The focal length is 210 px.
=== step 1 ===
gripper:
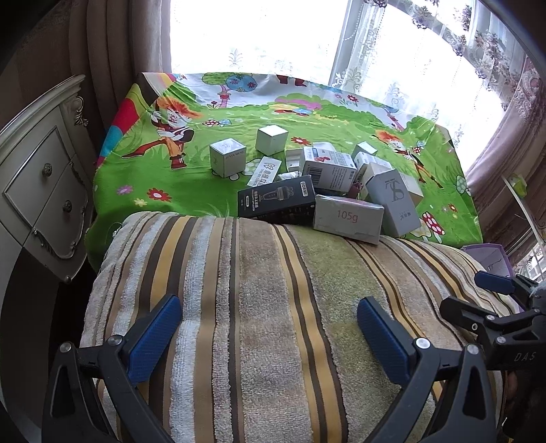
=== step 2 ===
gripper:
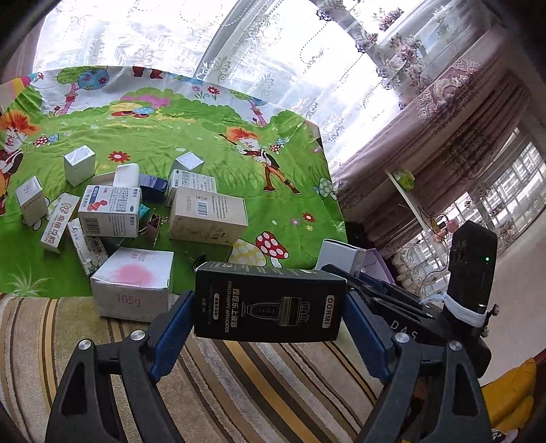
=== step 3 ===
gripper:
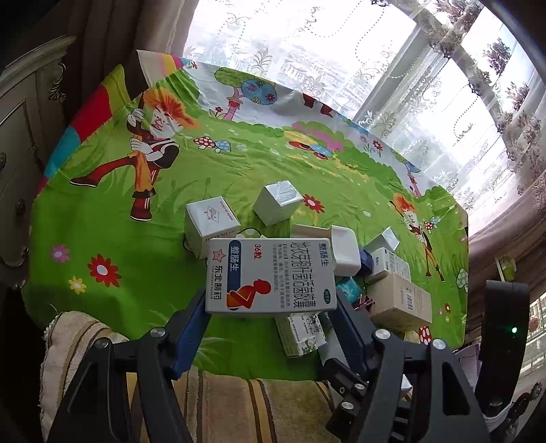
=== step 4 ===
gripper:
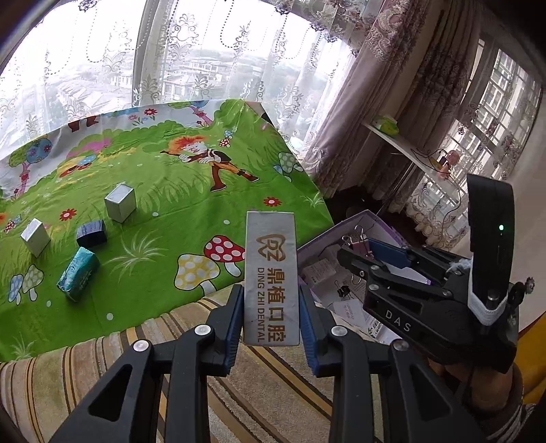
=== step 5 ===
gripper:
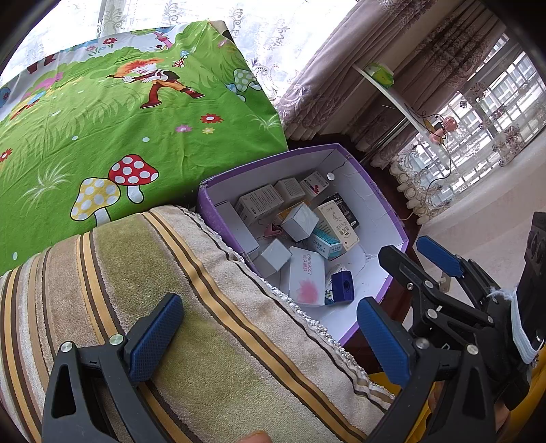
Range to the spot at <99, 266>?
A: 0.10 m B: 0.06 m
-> A
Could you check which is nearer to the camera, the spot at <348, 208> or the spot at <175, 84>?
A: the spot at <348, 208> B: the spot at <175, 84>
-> B
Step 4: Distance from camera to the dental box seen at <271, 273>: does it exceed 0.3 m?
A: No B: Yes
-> A
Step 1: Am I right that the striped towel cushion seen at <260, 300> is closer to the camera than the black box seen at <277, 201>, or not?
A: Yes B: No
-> A
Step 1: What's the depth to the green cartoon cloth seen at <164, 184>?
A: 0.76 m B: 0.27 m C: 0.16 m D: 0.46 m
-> B
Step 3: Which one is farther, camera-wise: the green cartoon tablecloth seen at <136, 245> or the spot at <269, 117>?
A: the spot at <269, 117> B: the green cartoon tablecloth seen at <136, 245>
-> A
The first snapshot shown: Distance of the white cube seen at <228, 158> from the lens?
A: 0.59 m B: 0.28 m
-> B
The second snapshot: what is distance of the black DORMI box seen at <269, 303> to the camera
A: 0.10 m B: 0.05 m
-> A
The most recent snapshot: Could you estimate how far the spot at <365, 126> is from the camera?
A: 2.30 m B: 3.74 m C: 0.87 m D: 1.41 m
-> D
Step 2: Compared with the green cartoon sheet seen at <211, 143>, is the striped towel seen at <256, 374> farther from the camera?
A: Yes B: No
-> B
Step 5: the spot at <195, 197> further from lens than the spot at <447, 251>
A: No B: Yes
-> B
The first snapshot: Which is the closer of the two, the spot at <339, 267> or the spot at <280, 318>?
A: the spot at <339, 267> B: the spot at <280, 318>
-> B
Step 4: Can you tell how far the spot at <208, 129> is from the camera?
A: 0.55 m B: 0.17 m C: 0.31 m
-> A
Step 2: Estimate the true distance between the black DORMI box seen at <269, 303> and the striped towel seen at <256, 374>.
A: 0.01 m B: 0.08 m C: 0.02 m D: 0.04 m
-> B
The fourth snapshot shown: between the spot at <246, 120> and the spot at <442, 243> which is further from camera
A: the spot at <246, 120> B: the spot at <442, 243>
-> B
